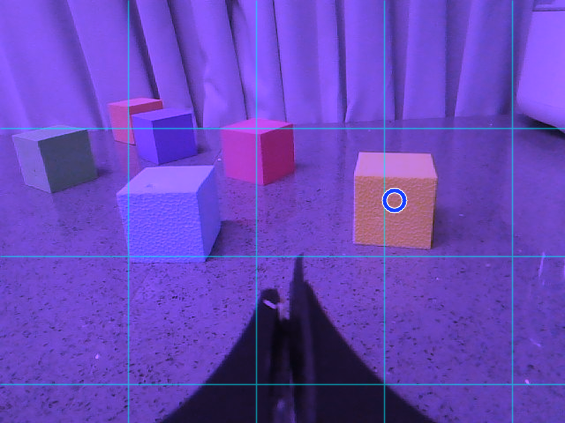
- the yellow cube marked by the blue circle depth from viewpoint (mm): 330
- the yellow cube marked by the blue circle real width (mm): 59
